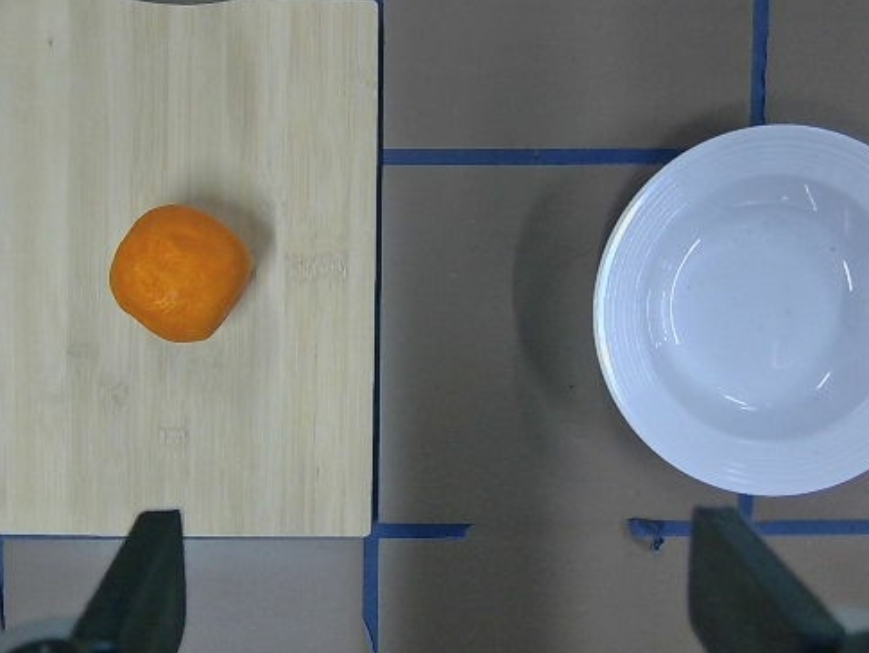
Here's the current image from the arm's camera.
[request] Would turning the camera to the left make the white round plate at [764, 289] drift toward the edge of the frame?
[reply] Yes.
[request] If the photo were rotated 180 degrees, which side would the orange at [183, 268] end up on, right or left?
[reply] Right.
